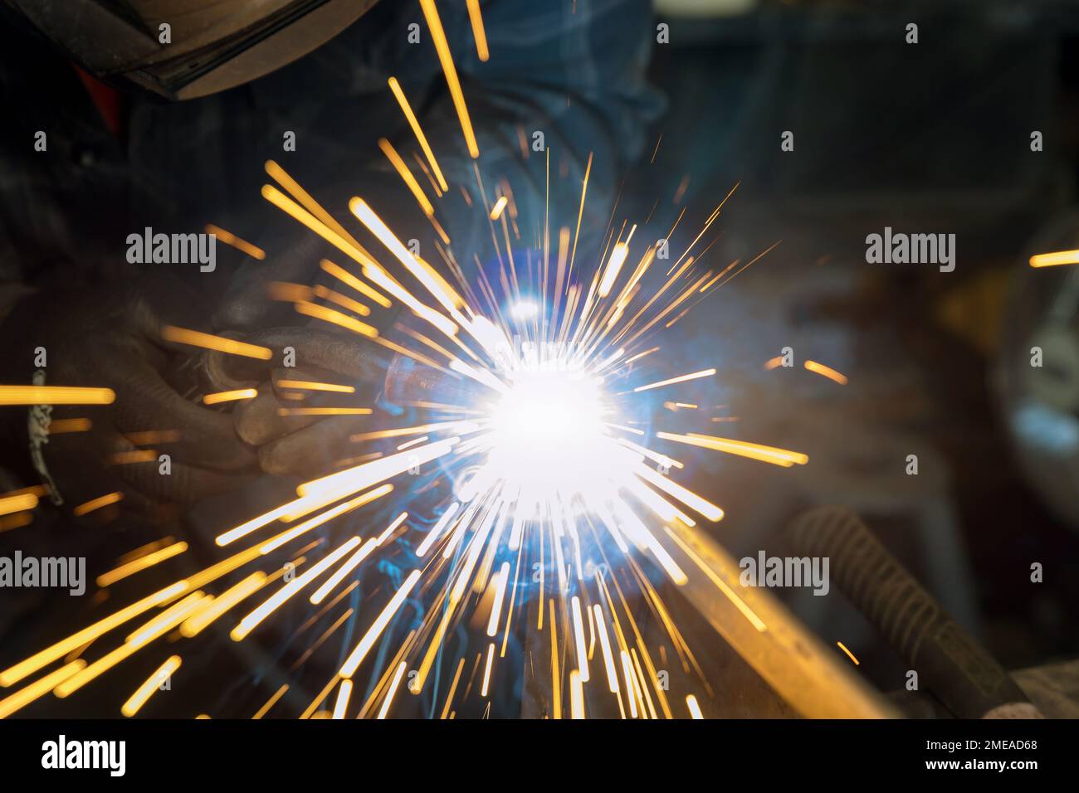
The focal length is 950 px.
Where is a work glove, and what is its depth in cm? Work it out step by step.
Pixel: (298, 405)
Opposite edges: (265, 470), (356, 336)
Size in pixels = sqrt((356 - 265)^2 + (470 - 336)^2) = 162 px
Physical size: about 10.5 cm
Depth = focal length * physical size / size in pixels = 950 * 10.5 / 162 = 61.6 cm
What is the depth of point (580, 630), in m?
0.562
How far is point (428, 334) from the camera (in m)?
0.645
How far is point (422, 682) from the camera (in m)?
0.592
